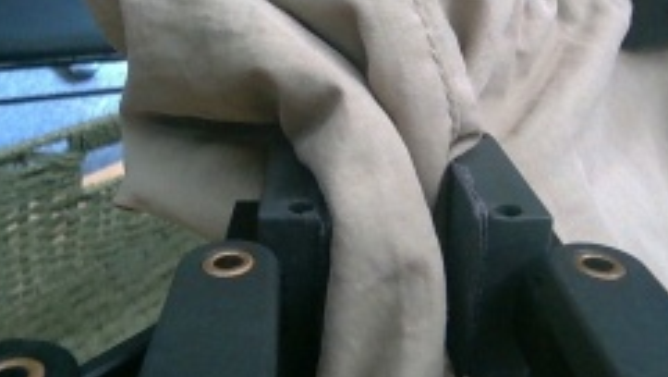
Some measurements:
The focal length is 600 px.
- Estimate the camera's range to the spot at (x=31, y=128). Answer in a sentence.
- I'd estimate 1415 millimetres.
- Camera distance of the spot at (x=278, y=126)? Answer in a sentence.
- It's 100 millimetres away.
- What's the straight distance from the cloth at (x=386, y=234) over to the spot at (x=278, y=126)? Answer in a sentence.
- That's roughly 29 millimetres.
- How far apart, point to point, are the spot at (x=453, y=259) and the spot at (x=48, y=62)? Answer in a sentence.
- That's roughly 998 millimetres.
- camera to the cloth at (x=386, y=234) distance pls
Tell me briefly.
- Depth: 82 millimetres.
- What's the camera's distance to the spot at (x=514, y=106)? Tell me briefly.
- About 122 millimetres.
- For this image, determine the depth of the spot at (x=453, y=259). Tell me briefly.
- Estimated at 87 millimetres.
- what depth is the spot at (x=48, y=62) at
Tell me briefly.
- About 940 millimetres from the camera.
